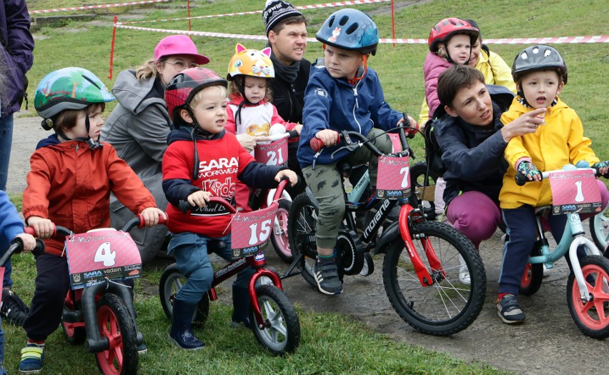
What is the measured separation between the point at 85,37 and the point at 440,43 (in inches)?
735

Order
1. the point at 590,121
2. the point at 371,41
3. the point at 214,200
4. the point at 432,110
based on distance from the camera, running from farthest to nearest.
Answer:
1. the point at 590,121
2. the point at 432,110
3. the point at 371,41
4. the point at 214,200

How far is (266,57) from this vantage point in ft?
18.0

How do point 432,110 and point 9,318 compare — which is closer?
point 9,318

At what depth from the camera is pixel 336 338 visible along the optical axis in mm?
4223

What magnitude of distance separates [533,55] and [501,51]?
38.2 ft

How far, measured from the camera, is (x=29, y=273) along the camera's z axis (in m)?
5.65

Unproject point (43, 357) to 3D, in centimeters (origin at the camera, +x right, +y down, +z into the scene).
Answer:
(-146, 95, 413)

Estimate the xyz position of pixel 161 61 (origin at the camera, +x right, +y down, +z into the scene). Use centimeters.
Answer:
(-108, -95, 557)

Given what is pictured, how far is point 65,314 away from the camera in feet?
13.6

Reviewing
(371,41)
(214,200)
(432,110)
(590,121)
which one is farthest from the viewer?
(590,121)

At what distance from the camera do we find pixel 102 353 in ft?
12.9

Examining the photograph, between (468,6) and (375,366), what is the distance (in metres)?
18.4

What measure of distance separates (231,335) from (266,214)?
91 cm

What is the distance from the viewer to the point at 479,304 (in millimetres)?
4133

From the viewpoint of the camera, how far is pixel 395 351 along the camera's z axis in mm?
4086

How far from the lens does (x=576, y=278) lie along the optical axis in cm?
415

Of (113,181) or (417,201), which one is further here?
(417,201)

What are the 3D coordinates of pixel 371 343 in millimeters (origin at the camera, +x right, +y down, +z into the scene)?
(379, 884, 4191)

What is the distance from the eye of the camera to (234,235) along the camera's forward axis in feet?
12.8

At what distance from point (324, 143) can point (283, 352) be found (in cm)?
123

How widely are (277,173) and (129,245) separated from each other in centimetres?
94

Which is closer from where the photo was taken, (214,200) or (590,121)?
(214,200)
